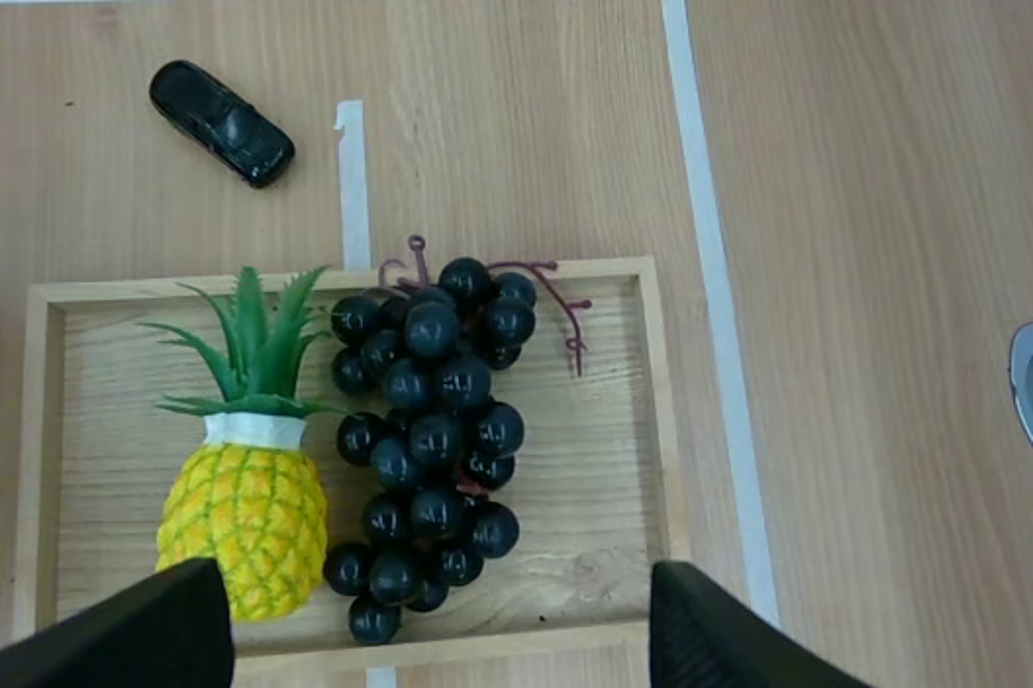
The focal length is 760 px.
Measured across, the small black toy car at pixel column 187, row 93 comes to 1.0 inches.
